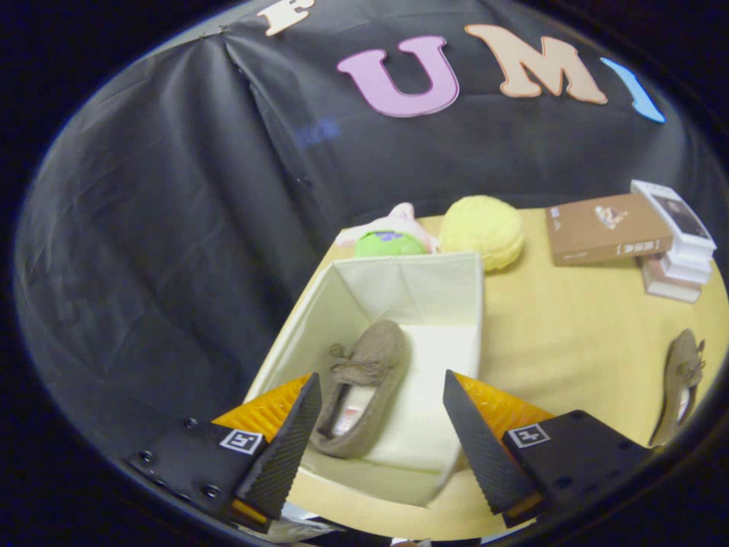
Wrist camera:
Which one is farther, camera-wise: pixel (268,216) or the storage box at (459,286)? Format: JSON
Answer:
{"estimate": "pixel (268,216)"}
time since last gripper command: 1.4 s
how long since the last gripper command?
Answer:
It's been 1.4 s since the last gripper command.
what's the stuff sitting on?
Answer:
It's on a light yellow, wood-look table with a black cloth backdrop behind it.
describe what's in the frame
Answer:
A wrist or hand-held camera view of an open two-jaw gripper over a cream bin with a brown shoe in it, with another brown shoe, plush-looking items and boxes around it and big colored letters on a black cloth behind.
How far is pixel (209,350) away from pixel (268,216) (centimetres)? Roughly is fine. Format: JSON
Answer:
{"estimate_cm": 52}
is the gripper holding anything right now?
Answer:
No, the jaws are open.
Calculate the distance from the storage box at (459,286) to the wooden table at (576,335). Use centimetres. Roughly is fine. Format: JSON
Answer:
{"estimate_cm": 22}
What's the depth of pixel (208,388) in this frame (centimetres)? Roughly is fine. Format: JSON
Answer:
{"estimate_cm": 60}
